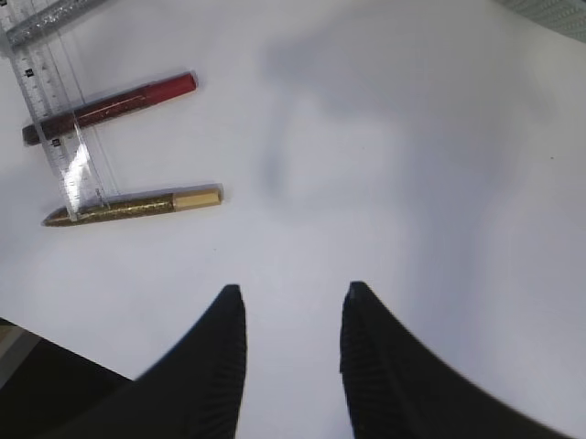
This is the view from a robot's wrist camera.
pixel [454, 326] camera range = 12.6 in.
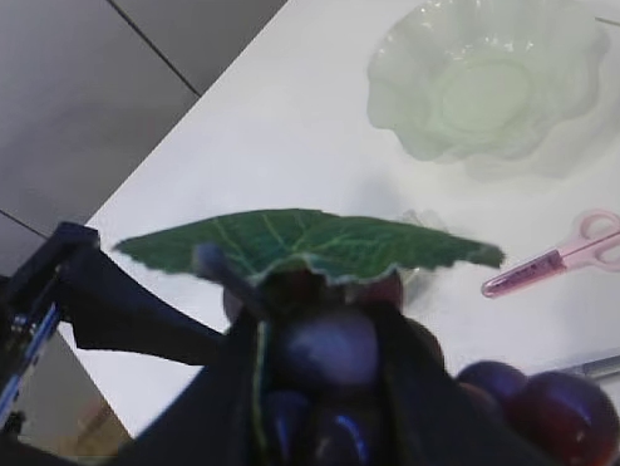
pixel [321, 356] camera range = 3.7 in.
